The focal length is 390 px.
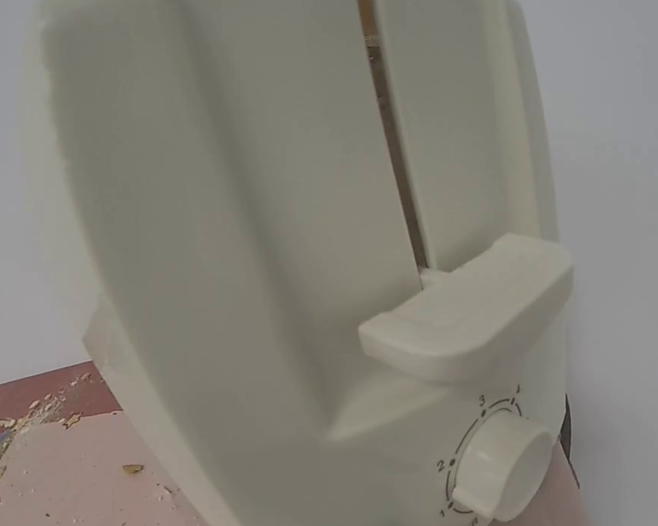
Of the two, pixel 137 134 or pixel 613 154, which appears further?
pixel 613 154

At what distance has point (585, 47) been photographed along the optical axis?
212 millimetres

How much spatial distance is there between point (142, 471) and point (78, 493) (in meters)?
0.049

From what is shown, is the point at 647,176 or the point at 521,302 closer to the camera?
the point at 521,302

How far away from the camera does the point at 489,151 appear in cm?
9.0

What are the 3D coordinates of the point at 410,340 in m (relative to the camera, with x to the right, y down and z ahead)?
(0.014, 0.013, 0.065)

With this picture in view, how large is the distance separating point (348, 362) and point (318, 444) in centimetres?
1.7

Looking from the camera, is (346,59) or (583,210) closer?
(346,59)

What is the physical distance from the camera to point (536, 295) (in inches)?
2.78

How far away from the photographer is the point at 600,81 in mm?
217

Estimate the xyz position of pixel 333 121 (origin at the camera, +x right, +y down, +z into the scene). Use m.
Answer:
(0.000, -0.024, 0.068)

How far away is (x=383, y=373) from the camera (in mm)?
76

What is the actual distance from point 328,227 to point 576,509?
0.431 feet

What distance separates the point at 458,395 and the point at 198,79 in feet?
0.259

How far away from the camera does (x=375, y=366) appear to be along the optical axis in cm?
7.5

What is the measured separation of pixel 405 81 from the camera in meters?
0.075

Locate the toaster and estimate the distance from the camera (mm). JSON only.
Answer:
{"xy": [266, 218], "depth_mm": 62}

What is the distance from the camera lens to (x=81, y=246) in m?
0.051
